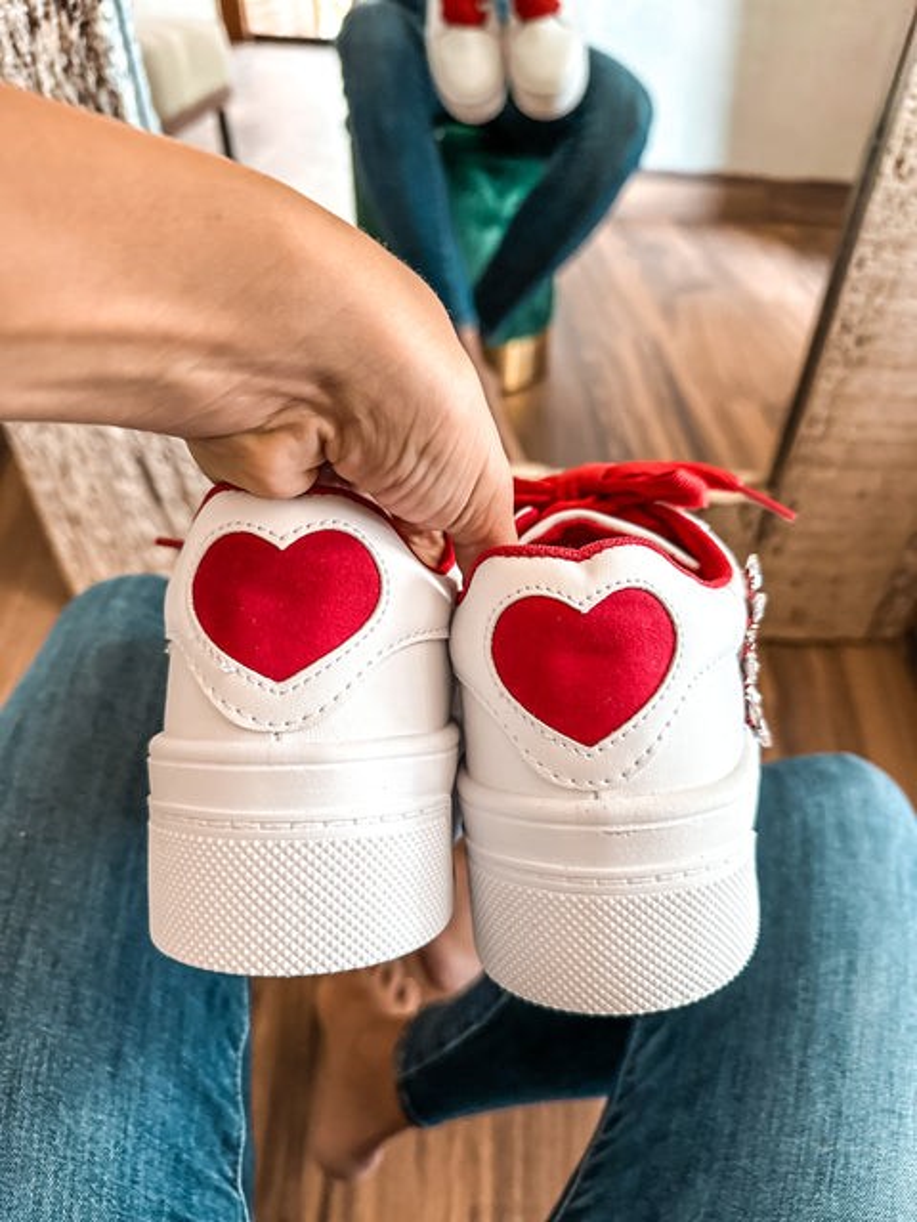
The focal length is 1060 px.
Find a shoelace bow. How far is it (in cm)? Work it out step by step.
Position in the image: (637, 487)
Endpoints: (516, 487), (791, 510)
Size in the image = √((791 - 516)² + (510 - 487)²) = 276 px
True size ≈ 8.5 cm
Distance from the camera = focal length × true size / size in the image = 1060 × 8.5 / 276 = 32.6 cm
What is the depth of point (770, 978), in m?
0.330
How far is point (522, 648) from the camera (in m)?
0.285
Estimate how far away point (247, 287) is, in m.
0.210
